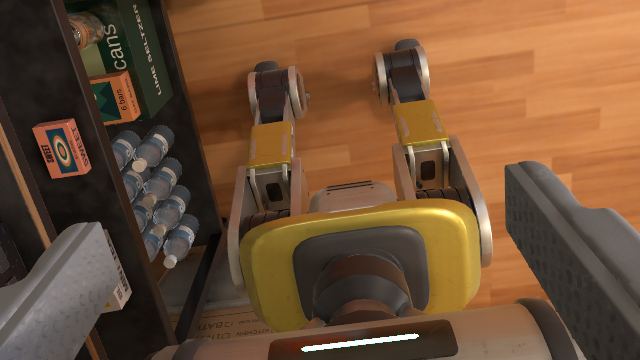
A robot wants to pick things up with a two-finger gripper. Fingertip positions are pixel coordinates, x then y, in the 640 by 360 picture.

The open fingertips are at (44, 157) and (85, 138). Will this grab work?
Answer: Yes

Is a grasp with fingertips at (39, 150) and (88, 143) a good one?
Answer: Yes

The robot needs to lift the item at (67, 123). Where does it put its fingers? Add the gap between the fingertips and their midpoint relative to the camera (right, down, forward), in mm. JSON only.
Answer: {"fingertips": [[39, 154], [90, 146]], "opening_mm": 89, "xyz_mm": [-422, -48, 902]}

